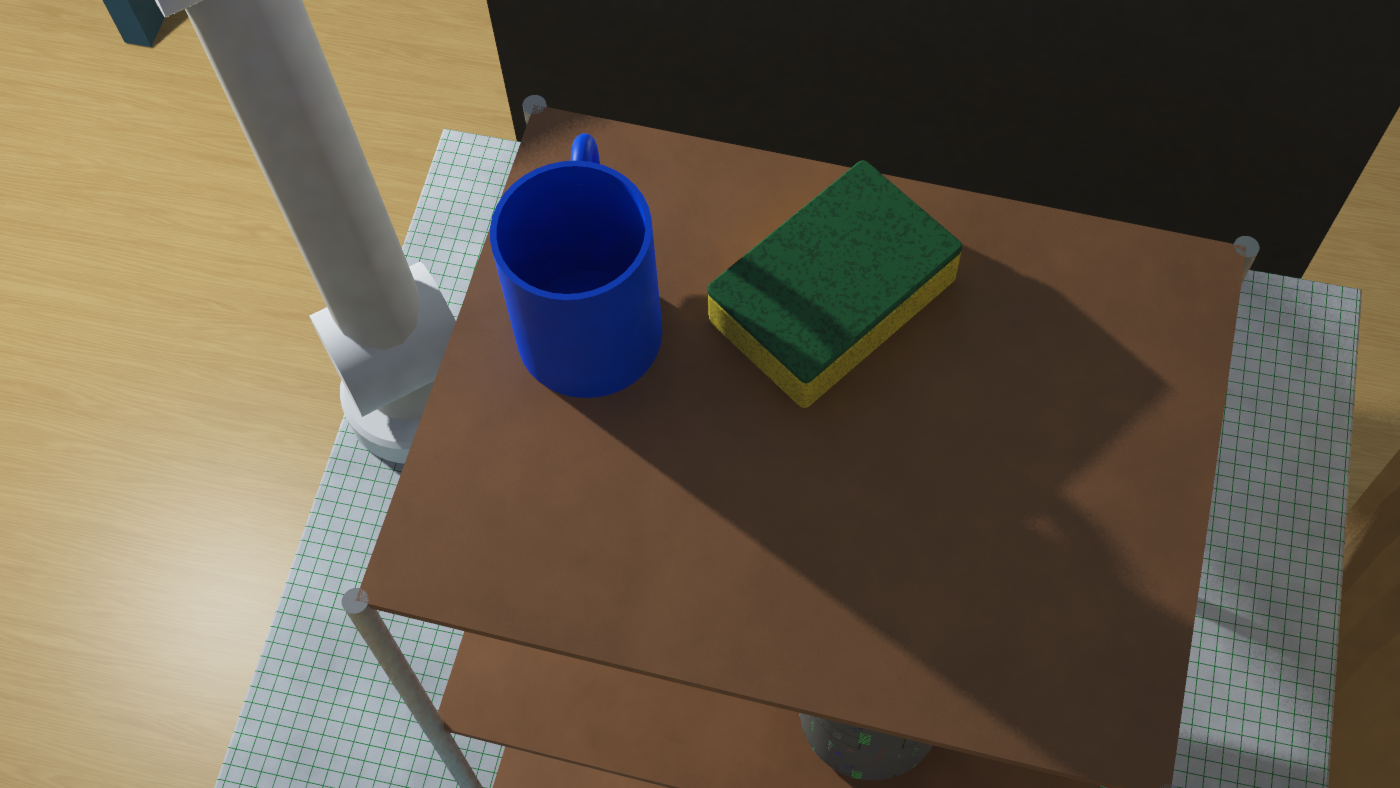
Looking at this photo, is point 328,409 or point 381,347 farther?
point 328,409

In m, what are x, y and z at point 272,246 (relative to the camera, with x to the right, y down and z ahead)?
(-0.537, -0.185, 2.165)

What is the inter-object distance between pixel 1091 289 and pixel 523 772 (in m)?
0.562

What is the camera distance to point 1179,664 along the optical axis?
0.774 m

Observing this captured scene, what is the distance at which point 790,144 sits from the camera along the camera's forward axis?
163.2 centimetres

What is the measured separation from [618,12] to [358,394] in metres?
0.484

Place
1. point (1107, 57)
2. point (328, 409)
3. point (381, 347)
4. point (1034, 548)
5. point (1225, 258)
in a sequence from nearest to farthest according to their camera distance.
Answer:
point (1034, 548) < point (1225, 258) < point (381, 347) < point (1107, 57) < point (328, 409)

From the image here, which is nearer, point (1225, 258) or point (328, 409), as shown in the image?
point (1225, 258)

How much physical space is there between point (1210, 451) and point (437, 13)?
1.702 metres

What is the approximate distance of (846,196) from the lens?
2.781 ft

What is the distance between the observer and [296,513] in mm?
2005

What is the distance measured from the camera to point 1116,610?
786 mm

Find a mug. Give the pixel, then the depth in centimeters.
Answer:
(573, 253), 85.1 centimeters

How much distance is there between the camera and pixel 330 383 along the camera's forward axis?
6.818 feet

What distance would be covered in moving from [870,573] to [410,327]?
50.7 cm

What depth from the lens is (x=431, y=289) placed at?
1211 millimetres

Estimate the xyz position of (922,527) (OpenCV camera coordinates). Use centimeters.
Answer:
(10.4, 6.2, 80.6)

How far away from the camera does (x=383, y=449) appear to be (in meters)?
1.291
